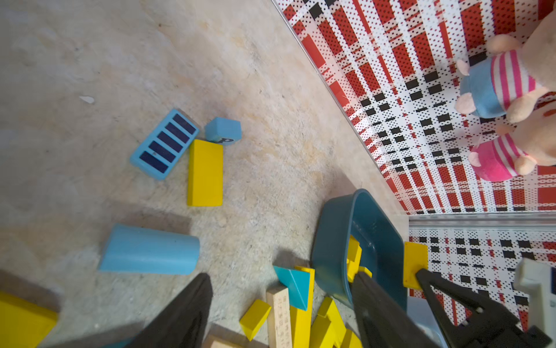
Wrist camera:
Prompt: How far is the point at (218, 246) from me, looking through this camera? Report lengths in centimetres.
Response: Around 20.4 centimetres.

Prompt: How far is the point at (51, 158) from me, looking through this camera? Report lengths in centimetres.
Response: Around 13.3 centimetres.

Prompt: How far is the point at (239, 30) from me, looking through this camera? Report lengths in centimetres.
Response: Around 27.4 centimetres.

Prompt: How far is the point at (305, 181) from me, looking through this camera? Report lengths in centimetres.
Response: Around 32.4 centimetres.

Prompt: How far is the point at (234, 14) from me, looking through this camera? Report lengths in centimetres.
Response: Around 27.3 centimetres.

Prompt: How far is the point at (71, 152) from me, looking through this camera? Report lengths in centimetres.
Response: Around 14.0 centimetres.

